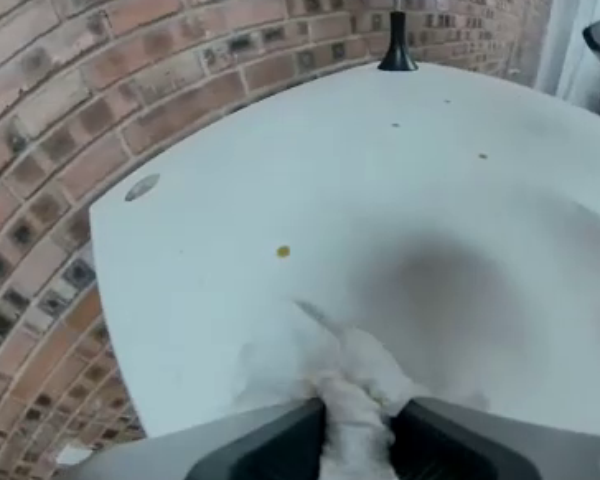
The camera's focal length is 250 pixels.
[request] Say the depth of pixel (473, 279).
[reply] It's 5 inches away.
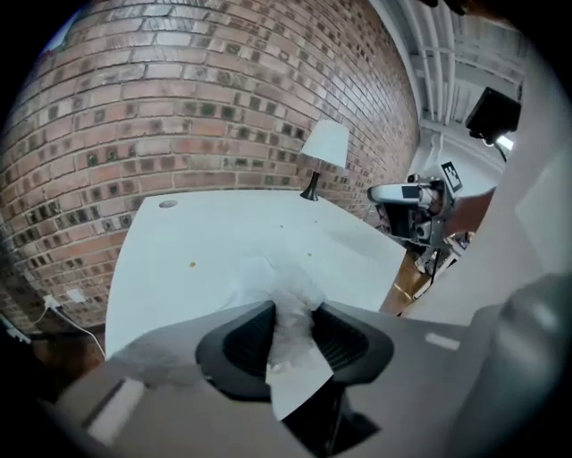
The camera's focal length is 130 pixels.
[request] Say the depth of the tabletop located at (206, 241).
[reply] It's 10 inches away.
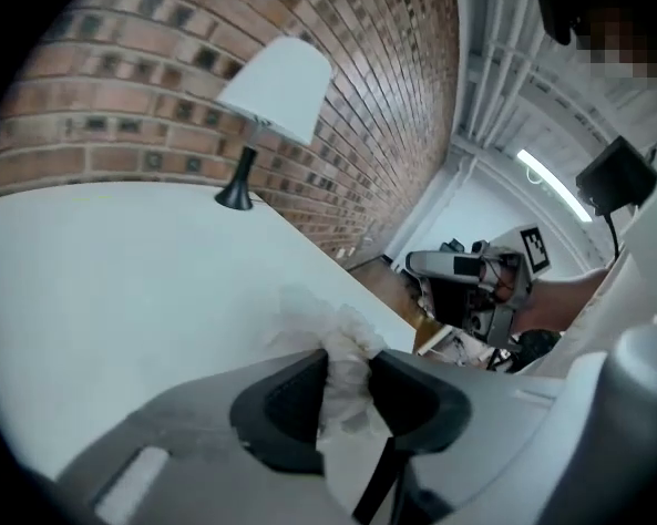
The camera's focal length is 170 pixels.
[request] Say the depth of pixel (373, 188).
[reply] It's 45 inches away.
